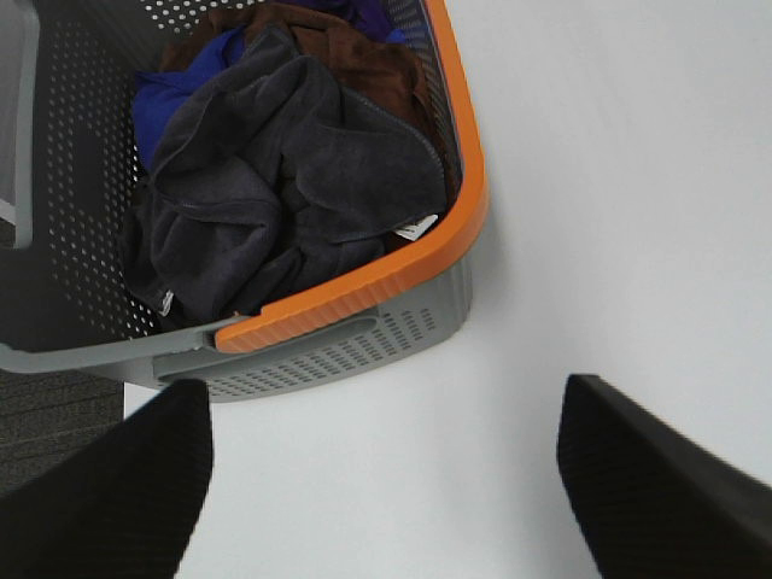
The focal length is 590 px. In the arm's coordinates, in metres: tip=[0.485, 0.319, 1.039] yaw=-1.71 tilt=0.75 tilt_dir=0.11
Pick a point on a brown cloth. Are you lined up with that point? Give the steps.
Brown cloth: pixel (362, 56)
Spot straight below the gripper: (473, 468)
Error right in the picture ≈ -0.065 m
Error up in the picture ≈ 0.290 m
Picture right, in the arm's axes = (cos(yaw), sin(yaw)) = (cos(-1.71), sin(-1.71)) = (-0.139, -0.990)
Picture up, in the arm's axes = (-sin(yaw), cos(yaw)) = (0.990, -0.139)
Move = error right · picture right + error up · picture up = -0.065 · (-0.139, -0.990) + 0.290 · (0.990, -0.139) = (0.296, 0.024) m
Target = tip + move = (0.485, 0.319) + (0.296, 0.024) = (0.781, 0.343) m
Distance to move = √(0.296² + 0.024²) = 0.297 m
Lined up (within 0.02 m)? 0.297 ≥ 0.02, so no
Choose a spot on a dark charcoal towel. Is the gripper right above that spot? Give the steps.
Dark charcoal towel: pixel (278, 182)
Spot straight below the gripper: (473, 468)
Error right in the picture ≈ -0.131 m
Error up in the picture ≈ 0.197 m
Picture right, in the arm's axes = (cos(yaw), sin(yaw)) = (cos(-1.71), sin(-1.71)) = (-0.139, -0.990)
Picture up, in the arm's axes = (-sin(yaw), cos(yaw)) = (0.990, -0.139)
Move = error right · picture right + error up · picture up = -0.131 · (-0.139, -0.990) + 0.197 · (0.990, -0.139) = (0.213, 0.102) m
Target = tip + move = (0.485, 0.319) + (0.213, 0.102) = (0.698, 0.421) m
Distance to move = √(0.213² + 0.102²) = 0.236 m
Lined up (within 0.02 m)? 0.236 ≥ 0.02, so no
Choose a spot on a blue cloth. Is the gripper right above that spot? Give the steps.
Blue cloth: pixel (181, 91)
Spot straight below the gripper: (473, 468)
Error right in the picture ≈ -0.217 m
Error up in the picture ≈ 0.287 m
Picture right, in the arm's axes = (cos(yaw), sin(yaw)) = (cos(-1.71), sin(-1.71)) = (-0.139, -0.990)
Picture up, in the arm's axes = (-sin(yaw), cos(yaw)) = (0.990, -0.139)
Move = error right · picture right + error up · picture up = -0.217 · (-0.139, -0.990) + 0.287 · (0.990, -0.139) = (0.314, 0.175) m
Target = tip + move = (0.485, 0.319) + (0.314, 0.175) = (0.799, 0.494) m
Distance to move = √(0.314² + 0.175²) = 0.359 m
Lined up (within 0.02 m)? 0.359 ≥ 0.02, so no
